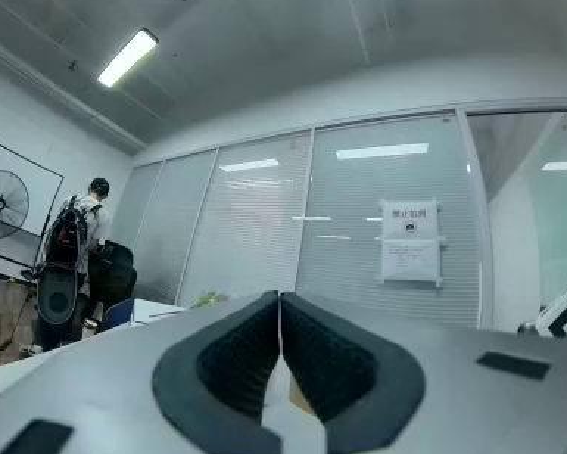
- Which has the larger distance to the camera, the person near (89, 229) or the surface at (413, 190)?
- the person near (89, 229)
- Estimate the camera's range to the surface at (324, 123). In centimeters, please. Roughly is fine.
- 179 centimeters
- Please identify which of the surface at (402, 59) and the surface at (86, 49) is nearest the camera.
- the surface at (402, 59)
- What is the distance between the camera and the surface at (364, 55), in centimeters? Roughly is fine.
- 165 centimeters
